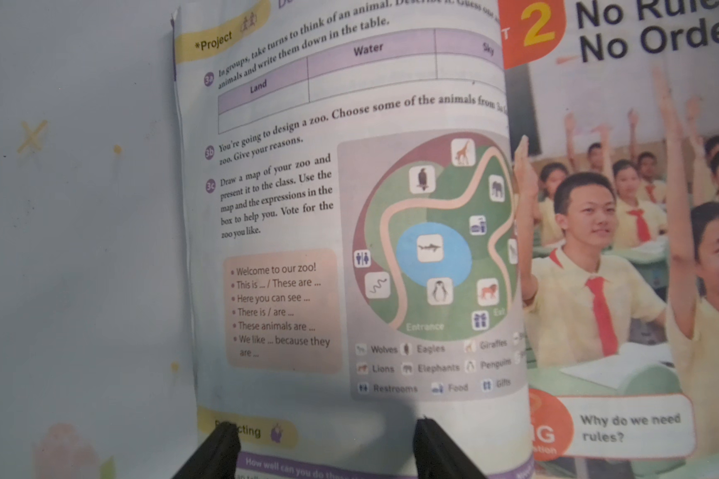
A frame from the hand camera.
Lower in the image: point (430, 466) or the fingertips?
In the image, point (430, 466) appears lower than the fingertips.
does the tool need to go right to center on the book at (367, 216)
yes
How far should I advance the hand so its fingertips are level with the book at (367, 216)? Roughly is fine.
The book at (367, 216): 3 centimeters.
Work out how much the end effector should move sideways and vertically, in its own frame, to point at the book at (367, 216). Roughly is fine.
Shift 1 centimeter to the right and 6 centimeters up.
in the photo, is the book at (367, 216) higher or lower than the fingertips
The book at (367, 216) is higher in the photo.
